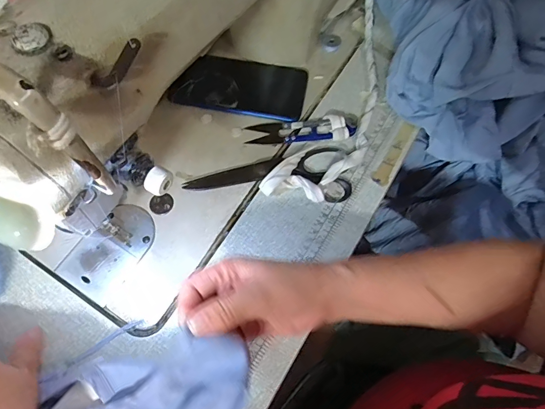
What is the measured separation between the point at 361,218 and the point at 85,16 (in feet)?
0.967

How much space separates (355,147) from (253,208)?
0.431 ft

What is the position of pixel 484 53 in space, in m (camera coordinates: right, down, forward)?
(0.220, -0.159, 0.414)

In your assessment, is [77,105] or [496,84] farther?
[496,84]

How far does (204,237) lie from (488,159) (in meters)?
0.322

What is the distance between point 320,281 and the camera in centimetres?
28.8

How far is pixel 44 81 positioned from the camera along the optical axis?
18.1cm

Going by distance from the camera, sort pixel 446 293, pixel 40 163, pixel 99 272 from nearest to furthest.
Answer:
pixel 40 163 → pixel 446 293 → pixel 99 272

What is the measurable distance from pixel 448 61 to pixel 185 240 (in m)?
0.340

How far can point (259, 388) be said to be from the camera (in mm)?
324

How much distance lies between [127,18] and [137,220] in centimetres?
22.1

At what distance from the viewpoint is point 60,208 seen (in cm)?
22.0

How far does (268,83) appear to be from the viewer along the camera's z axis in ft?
1.695

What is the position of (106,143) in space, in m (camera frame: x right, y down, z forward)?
(-0.099, -0.036, 0.219)

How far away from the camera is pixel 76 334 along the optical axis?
334 mm

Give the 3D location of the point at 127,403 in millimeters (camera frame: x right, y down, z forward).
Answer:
(-103, 141, 266)

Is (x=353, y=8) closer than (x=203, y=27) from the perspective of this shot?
No

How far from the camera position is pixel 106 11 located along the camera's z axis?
0.655 feet

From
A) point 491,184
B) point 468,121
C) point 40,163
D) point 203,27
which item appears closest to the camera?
point 40,163

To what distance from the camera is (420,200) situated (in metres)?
0.554

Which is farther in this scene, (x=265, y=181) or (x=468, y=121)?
(x=468, y=121)

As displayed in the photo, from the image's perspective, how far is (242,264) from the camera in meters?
0.289

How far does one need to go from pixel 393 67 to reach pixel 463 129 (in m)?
0.104
